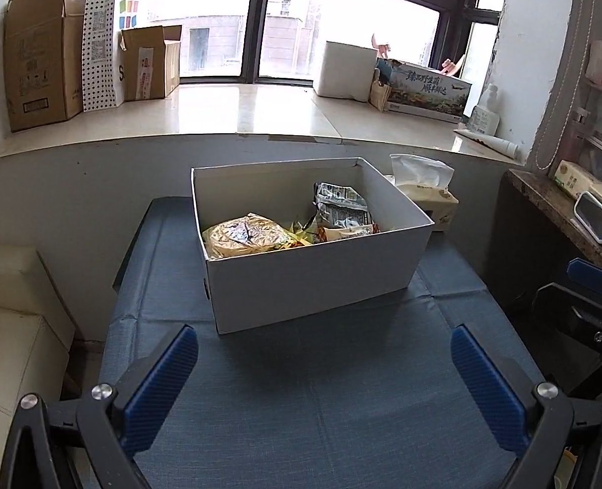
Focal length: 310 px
What distance is point [152, 387] from the camera at? Tell me briefly. -> Its depth is about 7.9 centimeters.
Find the distance between point [152, 387] and point [192, 133]. Tell me briefly. -> The distance is about 51.7 centimeters.
Give me the difference in range between point [135, 39] and point [566, 229], the first being farther. Tell me briefly. -> It's 10.9 centimeters deeper.
What depth does the camera see point [379, 471] at? Tell me briefly. -> The depth is 23.5 centimeters.
How far are point [135, 39] and point [379, 471] from each other? Tell me briefly. -> They're about 98.0 centimeters apart.
From the camera, how far is point [192, 133]? Tell me briefly. -> Around 50.9 centimeters.
Depth reading at point [260, 172]? Tell me briefly. -> Depth: 46.2 centimeters.
Given 110 centimeters, is point [584, 204] nearer the camera than that? -> Yep.
